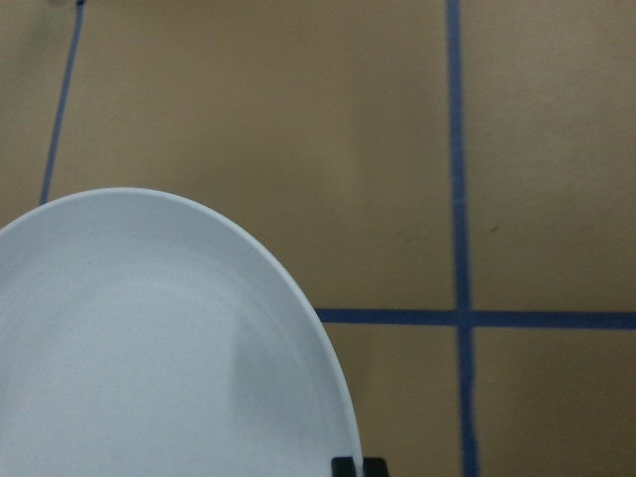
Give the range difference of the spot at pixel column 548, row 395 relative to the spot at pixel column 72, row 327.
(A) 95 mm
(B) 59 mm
B
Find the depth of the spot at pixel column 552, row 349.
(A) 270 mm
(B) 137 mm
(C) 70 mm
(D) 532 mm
A
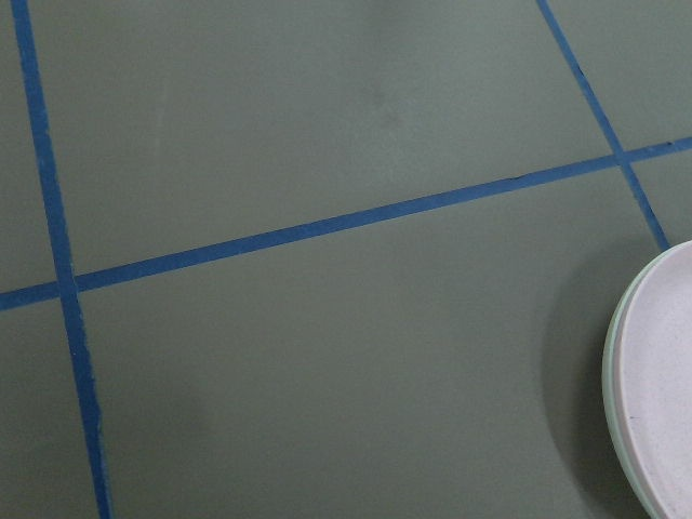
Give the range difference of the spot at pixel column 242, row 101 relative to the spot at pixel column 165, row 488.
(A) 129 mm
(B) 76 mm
B
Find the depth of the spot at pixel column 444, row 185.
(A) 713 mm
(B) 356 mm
B
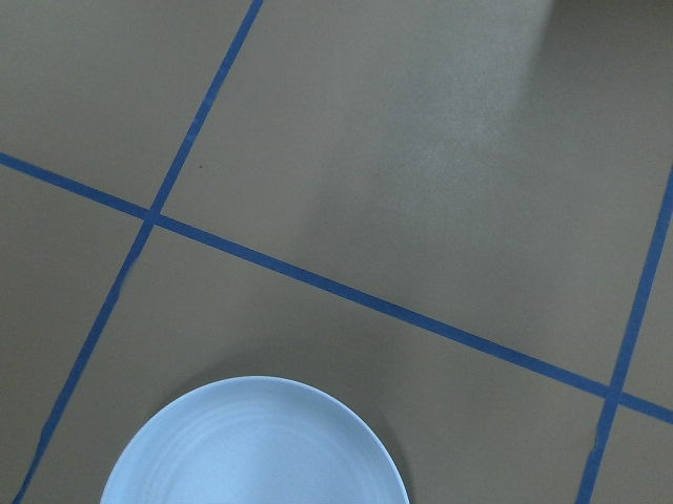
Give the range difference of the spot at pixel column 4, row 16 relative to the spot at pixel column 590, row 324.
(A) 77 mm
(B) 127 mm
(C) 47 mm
A
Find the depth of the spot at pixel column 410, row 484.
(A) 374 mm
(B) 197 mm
A
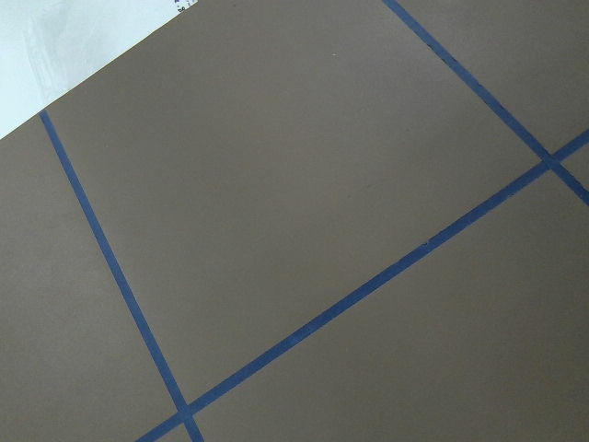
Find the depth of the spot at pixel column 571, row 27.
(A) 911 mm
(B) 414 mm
B
